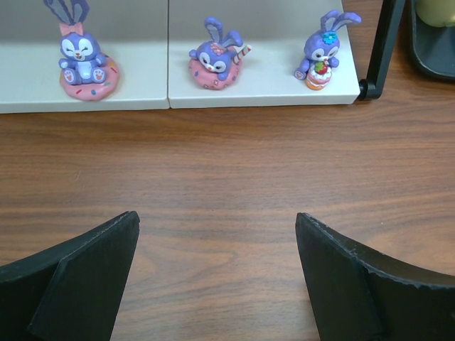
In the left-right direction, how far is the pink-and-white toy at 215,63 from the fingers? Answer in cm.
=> Approximately 0.7 cm to the left.
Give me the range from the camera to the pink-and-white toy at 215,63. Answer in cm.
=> Close to 27.9 cm.
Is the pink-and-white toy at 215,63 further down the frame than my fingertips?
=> No.
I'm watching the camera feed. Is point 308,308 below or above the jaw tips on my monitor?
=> Point 308,308 appears below the jaw tips in the image.
